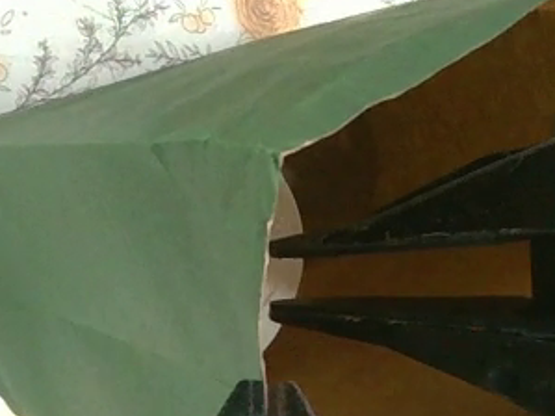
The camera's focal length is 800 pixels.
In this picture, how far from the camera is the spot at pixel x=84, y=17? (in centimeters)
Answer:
38.9cm
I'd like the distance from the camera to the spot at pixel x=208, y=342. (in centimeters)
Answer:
14.6cm
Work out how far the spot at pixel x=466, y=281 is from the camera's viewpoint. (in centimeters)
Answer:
25.7cm
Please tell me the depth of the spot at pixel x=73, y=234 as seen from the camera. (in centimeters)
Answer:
18.9cm
